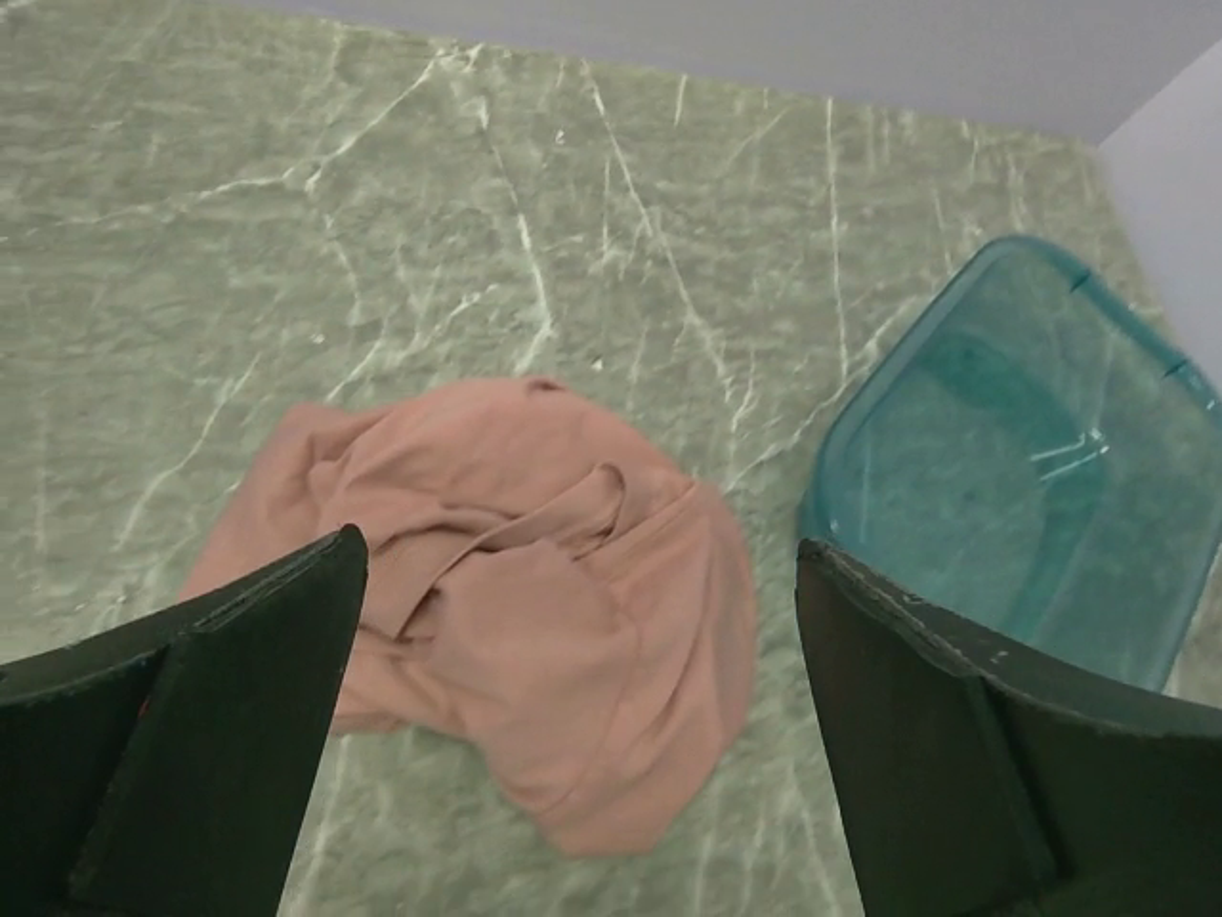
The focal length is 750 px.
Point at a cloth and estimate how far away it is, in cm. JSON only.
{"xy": [558, 616], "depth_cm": 36.1}
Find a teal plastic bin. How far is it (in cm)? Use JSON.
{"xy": [1020, 467], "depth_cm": 59.0}
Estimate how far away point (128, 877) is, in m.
0.079
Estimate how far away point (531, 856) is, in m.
0.381
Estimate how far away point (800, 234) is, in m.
0.614
